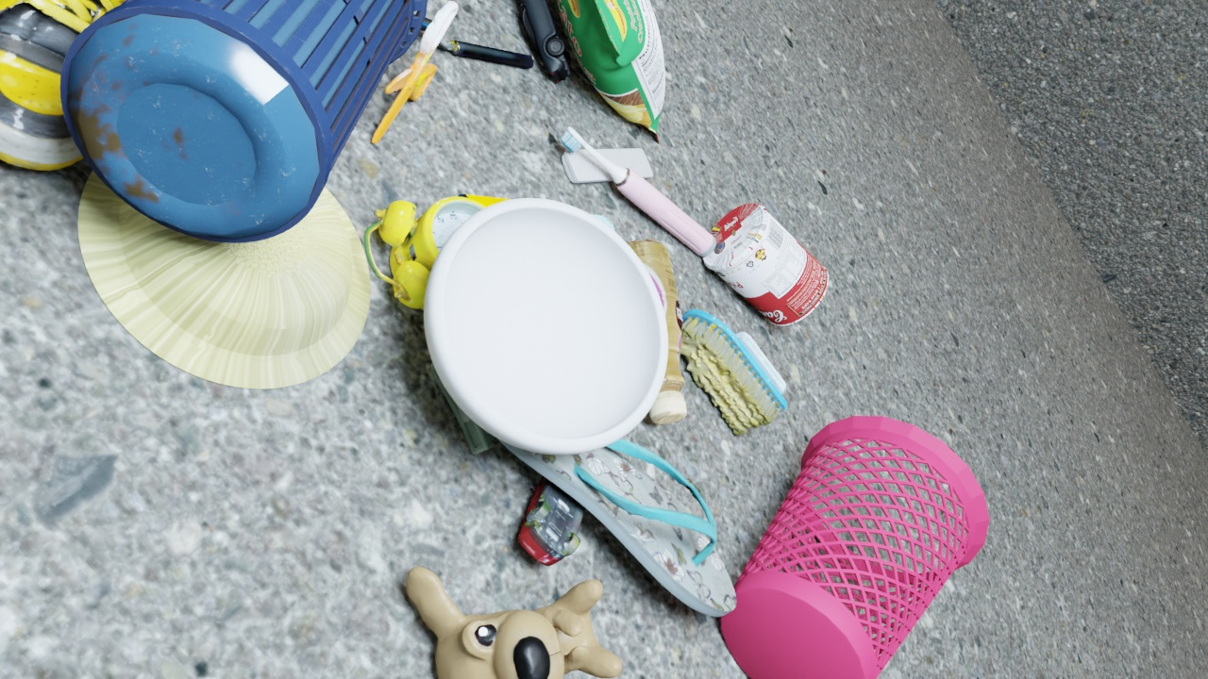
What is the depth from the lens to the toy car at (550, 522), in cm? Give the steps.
Edges: (570, 497), (530, 556)
Real size across the view ~ 5.2 cm
Size in pixels = sqrt((570 - 530)**2 + (556 - 497)**2) = 71 px
Focal length ~ 870 px
Distance = focal length * real size / size in pixels = 870 * 5.2 / 71 = 63.7 cm
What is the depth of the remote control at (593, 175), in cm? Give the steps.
Edges: (563, 168), (649, 162)
Real size across the view ~ 8.7 cm
Size in pixels = sqrt((649 - 563)**2 + (168 - 162)**2) = 86 px
Distance = focal length * real size / size in pixels = 870 * 8.7 / 86 = 88.0 cm
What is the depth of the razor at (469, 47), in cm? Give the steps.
Edges: (420, 28), (530, 68)
Real size across the view ~ 10.7 cm
Size in pixels = sqrt((530 - 420)**2 + (68 - 28)**2) = 117 px
Distance = focal length * real size / size in pixels = 870 * 10.7 / 117 = 79.6 cm
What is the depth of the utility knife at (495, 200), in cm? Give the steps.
Edges: (458, 194), (613, 224)
Real size across the view ~ 14.0 cm
Size in pixels = sqrt((613 - 458)**2 + (224 - 194)**2) = 158 px
Distance = focal length * real size / size in pixels = 870 * 14.0 / 158 = 77.1 cm
